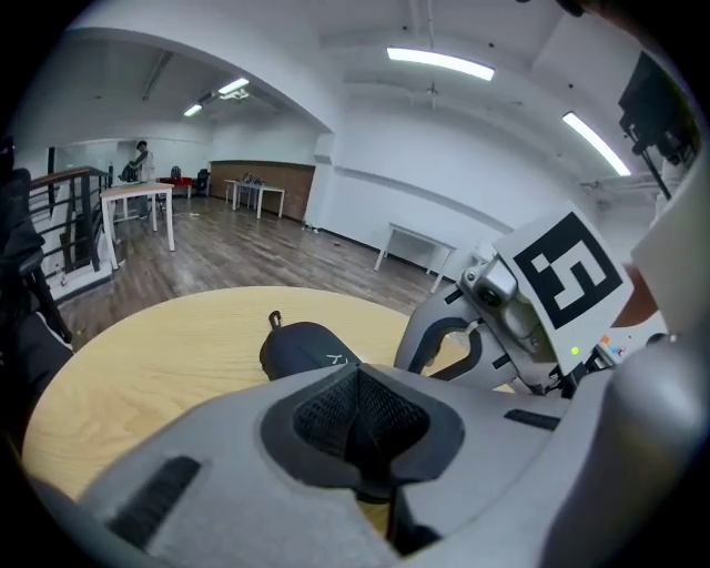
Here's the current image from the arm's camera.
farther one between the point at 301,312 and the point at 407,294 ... The point at 407,294.
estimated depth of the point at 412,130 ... 238 cm.
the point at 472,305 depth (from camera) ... 12 cm.
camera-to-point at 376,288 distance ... 205 cm.
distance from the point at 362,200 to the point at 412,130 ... 169 cm.
